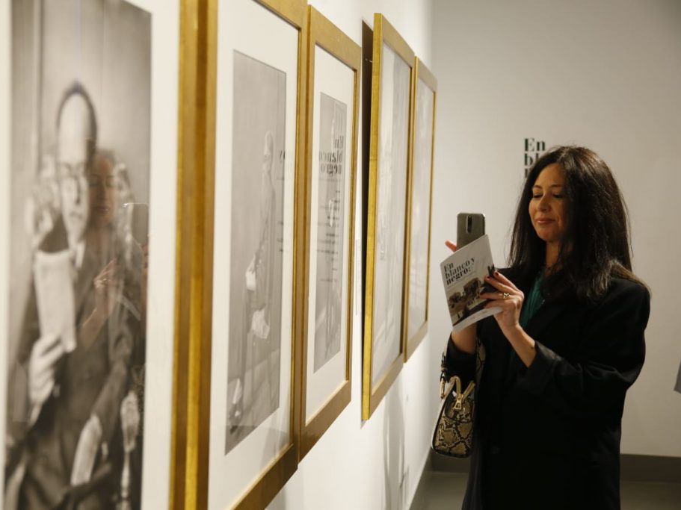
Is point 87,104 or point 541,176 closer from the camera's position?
point 87,104

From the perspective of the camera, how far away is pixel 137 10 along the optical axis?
1045 millimetres

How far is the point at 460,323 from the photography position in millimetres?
2565

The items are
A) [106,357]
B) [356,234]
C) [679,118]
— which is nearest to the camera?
[106,357]

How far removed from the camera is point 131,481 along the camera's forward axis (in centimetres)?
110

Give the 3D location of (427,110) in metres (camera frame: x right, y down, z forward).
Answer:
(0.50, -0.84, 4.74)

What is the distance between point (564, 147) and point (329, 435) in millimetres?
1385

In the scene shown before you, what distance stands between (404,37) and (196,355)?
318 centimetres

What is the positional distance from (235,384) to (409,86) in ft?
8.47

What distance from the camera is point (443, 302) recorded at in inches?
244

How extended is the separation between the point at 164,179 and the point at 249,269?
1.42 ft

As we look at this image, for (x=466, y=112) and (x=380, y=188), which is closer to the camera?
(x=380, y=188)

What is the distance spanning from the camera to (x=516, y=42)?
6078 mm

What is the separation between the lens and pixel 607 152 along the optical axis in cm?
601

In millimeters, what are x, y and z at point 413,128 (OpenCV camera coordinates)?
(346, -603, 3906)

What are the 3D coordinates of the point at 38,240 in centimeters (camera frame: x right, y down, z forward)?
(-32, -2, 85)

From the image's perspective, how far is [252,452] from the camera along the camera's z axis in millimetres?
1657

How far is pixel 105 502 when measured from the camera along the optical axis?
1.02m

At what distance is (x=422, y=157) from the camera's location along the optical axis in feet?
15.1

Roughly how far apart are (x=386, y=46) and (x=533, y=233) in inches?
35.0

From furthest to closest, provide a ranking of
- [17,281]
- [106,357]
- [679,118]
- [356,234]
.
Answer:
[679,118], [356,234], [106,357], [17,281]

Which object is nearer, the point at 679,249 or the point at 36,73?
the point at 36,73

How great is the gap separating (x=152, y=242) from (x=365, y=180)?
194cm
